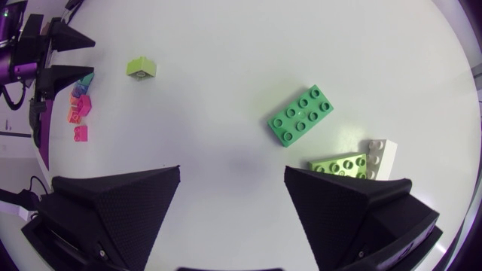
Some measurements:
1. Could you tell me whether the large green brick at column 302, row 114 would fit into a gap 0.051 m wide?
yes
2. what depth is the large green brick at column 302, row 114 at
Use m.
~0.155 m
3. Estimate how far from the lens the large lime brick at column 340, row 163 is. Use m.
~0.140 m
